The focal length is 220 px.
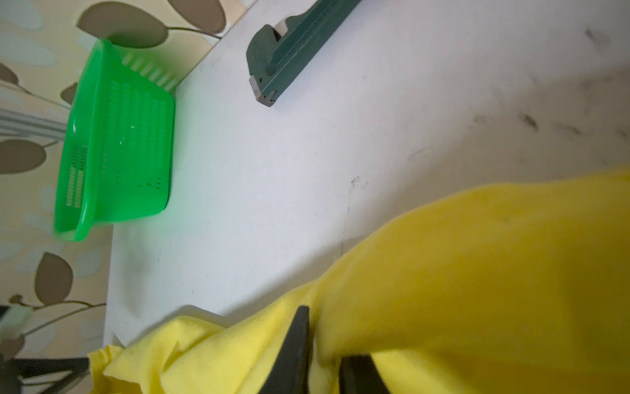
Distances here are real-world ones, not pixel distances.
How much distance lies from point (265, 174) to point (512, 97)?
183 mm

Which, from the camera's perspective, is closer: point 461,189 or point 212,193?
point 461,189

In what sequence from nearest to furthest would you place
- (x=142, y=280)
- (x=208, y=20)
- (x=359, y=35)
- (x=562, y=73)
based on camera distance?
(x=562, y=73)
(x=359, y=35)
(x=208, y=20)
(x=142, y=280)

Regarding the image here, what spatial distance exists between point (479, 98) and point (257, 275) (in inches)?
8.07

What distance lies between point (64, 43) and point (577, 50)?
570 mm

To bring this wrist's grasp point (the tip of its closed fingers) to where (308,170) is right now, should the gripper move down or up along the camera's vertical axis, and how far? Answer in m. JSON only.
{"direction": "up", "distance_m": 0.067}

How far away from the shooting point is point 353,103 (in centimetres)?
16.2

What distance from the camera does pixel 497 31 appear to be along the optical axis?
0.373 ft

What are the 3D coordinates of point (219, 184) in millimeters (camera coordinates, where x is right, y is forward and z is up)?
(-123, 262, 8)

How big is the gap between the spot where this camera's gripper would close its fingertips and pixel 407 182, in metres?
0.085

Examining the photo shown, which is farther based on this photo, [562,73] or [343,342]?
[562,73]

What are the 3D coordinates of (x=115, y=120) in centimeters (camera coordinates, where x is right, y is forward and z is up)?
(-27.1, 28.8, 8.8)

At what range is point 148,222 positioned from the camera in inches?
15.53

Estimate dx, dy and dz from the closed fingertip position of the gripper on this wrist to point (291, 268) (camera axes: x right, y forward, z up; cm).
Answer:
(-2.4, 8.5, -0.8)

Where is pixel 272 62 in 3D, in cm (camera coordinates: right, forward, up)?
(-4.4, 19.3, 10.6)

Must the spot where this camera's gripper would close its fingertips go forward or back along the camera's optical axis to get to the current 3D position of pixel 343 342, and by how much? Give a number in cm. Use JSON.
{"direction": "back", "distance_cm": 2.3}

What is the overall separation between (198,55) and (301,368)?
447mm

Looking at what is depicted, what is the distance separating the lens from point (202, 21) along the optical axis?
12.31 inches

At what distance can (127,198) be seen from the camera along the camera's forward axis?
297 millimetres

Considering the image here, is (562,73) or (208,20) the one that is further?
(208,20)

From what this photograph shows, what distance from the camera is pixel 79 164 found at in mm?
499

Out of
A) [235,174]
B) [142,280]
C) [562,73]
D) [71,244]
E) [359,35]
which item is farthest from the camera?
[71,244]

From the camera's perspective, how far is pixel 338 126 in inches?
6.59

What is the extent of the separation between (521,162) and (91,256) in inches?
33.07

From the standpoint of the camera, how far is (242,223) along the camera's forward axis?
8.92 inches

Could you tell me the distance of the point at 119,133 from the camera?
291 mm

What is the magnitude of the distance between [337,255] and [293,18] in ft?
0.589
